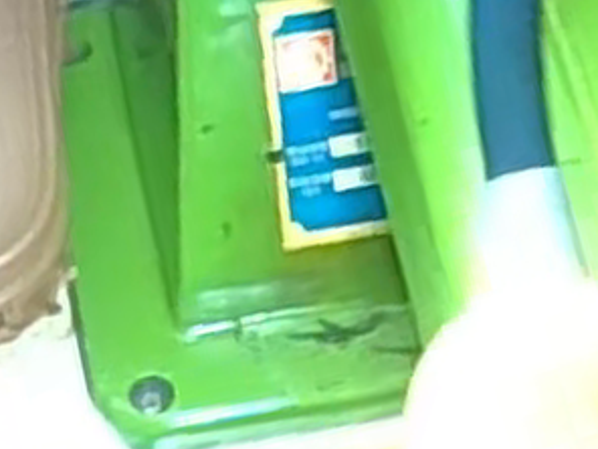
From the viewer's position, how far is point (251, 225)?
45.5cm

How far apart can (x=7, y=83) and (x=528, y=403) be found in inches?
12.83

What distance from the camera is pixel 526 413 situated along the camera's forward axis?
0.506ft

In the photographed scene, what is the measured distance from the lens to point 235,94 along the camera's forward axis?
44.4 centimetres

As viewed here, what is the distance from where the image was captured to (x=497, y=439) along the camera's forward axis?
154 millimetres

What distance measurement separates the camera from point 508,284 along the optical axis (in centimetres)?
16.0

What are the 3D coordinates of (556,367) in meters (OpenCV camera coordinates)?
(0.026, 0.014, 0.155)

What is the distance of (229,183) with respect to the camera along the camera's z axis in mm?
454

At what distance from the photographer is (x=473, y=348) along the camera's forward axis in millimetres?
159

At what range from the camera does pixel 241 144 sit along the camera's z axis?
44.9cm

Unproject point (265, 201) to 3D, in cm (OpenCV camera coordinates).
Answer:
(-1.0, -0.7, 45.2)

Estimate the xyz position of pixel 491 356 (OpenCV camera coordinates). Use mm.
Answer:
(20, 13, 158)

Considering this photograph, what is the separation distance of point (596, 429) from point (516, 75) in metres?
0.037

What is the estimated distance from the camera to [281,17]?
43.2cm
